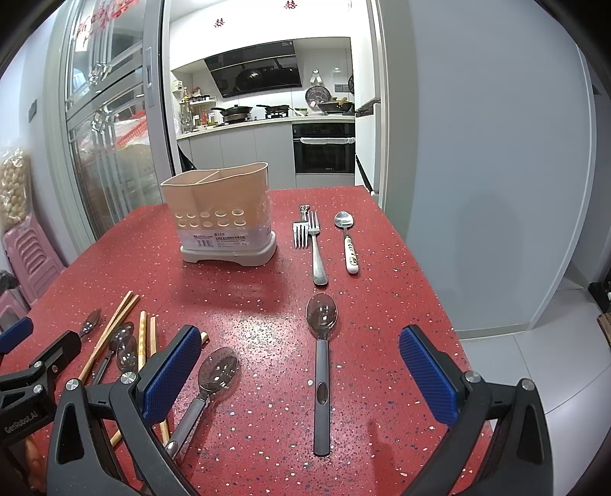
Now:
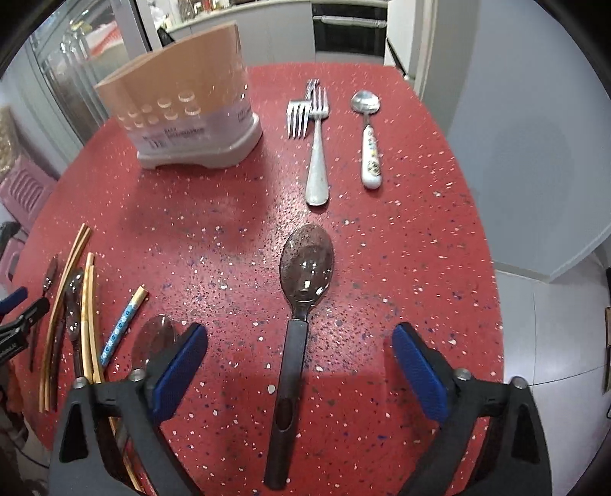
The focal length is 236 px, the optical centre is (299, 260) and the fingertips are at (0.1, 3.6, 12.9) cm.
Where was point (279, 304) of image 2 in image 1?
[307, 336]
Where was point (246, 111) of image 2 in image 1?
[269, 229]
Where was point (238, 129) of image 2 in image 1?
[265, 240]
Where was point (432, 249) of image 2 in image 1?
[395, 299]
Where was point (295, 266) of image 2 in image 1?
[315, 313]
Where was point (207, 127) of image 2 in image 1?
[248, 236]
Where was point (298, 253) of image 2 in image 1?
[316, 307]
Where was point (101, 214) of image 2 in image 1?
[148, 288]
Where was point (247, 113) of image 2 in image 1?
[270, 230]
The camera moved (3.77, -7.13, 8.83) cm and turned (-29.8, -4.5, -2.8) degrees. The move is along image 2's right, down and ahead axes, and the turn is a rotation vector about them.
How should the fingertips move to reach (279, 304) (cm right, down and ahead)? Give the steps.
In image 1: (307, 336)
Lens distortion: small
Without the rotation = (307, 336) rotated by (29.8, 4.5, 2.8) degrees = (325, 211)
Disparity in y = 211 − 304 = -93 px
Pixels from centre = 211 − 260 = -49 px
Depth = (focal length × move down − pixels from centre × move ahead) / disparity = (236 × (-7.13) − (-49) × 8.83) / (-93) = (-1682.68 − (-432.67)) / (-93) = -1250.01 / (-93) = 13.4 cm
Right of the camera = (x − centre x) × depth / focal length = (279 − 299) × 13.4 / 236 = -1.1 cm
Down from the camera = (y − centre y) × depth / focal length = (304 − 260) × 13.4 / 236 = 2.5 cm
From the fingertips = (right, down, depth) − fingertips = (-1.1, 2.5, 13.4) − (0.1, 3.6, 12.9) = (-1.2, -1.1, 0.5) cm
Between the fingers? maybe
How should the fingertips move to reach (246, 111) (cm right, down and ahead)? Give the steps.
In image 1: (269, 229)
Lens distortion: too large to triangulate
Depth by eye ≈ 18.5 cm
Right of the camera ≈ -5.0 cm
Down from the camera ≈ -14.0 cm
From the fingertips = (right, down, depth) − fingertips = (-5.0, -14.0, 18.5) − (0.1, 3.6, 12.9) = (-5.1, -17.6, 5.6) cm
Between the fingers? no
